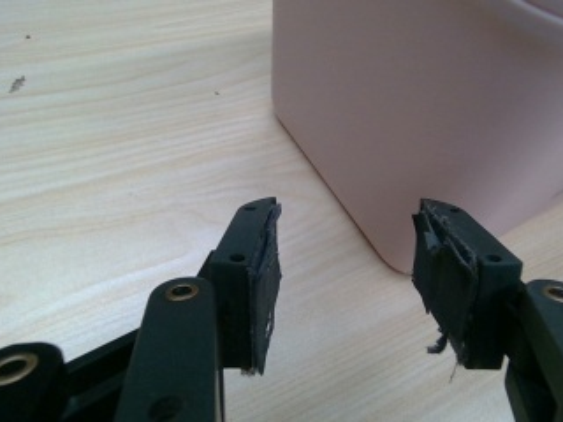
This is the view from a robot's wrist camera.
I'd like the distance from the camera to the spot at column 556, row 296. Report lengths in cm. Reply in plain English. Somewhere near 6.5 cm.
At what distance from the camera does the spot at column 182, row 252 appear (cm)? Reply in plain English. Approximately 18.4 cm.
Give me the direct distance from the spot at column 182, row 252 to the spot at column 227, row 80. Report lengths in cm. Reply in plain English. My estimate is 13.2 cm.
